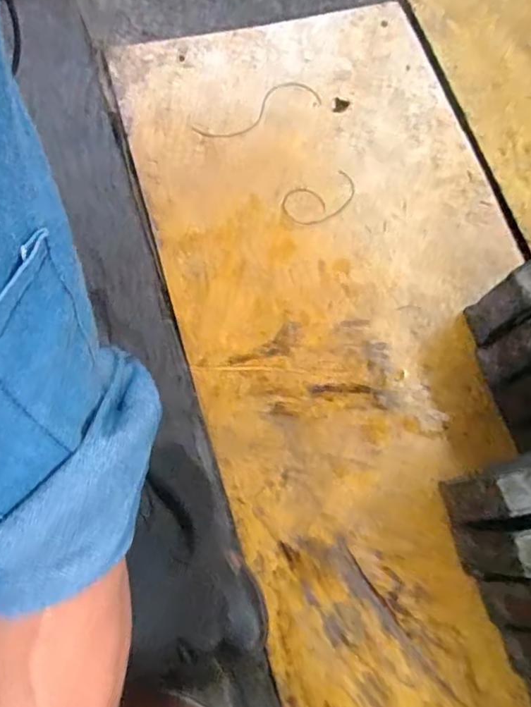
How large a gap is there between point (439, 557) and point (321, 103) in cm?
92.7

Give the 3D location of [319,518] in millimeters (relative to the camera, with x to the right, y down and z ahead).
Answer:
(77, 280, 894)

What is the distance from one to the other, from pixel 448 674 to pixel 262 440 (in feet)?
1.492

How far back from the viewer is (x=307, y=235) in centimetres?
111.7

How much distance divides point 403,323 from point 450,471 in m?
0.279

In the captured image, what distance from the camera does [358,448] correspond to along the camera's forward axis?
0.962 metres

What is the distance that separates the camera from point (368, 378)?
1018 mm

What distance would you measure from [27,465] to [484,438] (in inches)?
37.11

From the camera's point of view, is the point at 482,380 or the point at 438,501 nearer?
the point at 438,501

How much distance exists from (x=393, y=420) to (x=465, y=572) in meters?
0.268

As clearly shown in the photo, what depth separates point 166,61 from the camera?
122.0 centimetres

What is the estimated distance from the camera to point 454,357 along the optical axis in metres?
1.071

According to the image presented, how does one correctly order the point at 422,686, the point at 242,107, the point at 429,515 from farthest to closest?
1. the point at 242,107
2. the point at 429,515
3. the point at 422,686

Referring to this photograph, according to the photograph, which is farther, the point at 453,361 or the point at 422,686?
the point at 453,361

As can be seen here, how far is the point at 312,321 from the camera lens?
3.392 ft

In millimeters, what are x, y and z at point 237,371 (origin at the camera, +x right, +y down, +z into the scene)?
(-61, 43, 969)

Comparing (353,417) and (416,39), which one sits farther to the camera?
(416,39)

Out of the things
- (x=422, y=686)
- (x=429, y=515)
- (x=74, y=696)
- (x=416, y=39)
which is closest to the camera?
(x=74, y=696)

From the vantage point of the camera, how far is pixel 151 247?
1.050 m

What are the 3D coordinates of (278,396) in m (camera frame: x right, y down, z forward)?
(0.010, 0.087, 0.971)

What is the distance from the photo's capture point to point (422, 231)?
44.83 inches

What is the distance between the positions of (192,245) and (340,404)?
405mm

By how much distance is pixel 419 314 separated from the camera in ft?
3.563
